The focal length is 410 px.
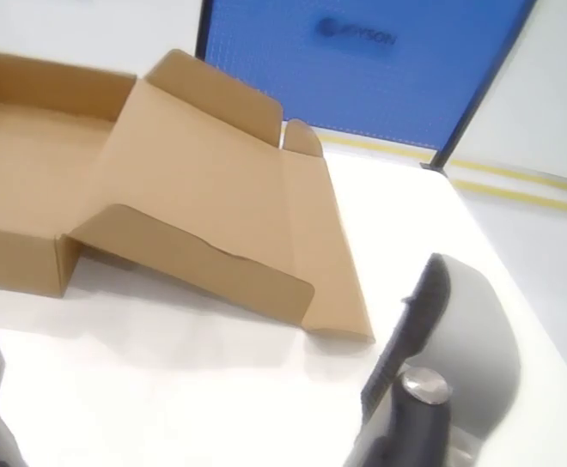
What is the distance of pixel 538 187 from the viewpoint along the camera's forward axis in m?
3.09

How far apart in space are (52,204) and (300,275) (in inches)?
10.02

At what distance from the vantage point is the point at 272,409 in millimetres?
291

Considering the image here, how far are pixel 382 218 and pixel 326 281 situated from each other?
0.16 meters

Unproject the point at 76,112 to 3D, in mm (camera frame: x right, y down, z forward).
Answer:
(-274, -163, 522)

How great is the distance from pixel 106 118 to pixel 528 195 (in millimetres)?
3038

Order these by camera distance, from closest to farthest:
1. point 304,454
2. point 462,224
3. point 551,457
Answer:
point 304,454
point 551,457
point 462,224

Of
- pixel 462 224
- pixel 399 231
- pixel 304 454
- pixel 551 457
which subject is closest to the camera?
pixel 304 454

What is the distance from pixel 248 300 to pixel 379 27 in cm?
228.5

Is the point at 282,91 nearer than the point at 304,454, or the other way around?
the point at 304,454

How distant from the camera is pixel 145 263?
0.968 ft

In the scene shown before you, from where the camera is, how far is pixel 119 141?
0.39 m

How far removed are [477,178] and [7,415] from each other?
10.072ft

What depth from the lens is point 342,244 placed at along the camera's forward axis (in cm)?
46.1

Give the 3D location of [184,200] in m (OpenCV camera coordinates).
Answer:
(-0.092, -0.030, 0.376)

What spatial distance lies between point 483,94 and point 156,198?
8.709ft

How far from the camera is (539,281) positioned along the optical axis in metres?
2.26

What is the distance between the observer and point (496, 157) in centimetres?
290.0

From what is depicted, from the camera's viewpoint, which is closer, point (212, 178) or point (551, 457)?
point (551, 457)

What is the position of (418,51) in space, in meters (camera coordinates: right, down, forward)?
(0.693, -0.949, 2.383)

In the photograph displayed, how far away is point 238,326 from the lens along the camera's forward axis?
0.34 m

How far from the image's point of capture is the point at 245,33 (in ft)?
7.15

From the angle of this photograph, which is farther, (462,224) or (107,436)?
(462,224)
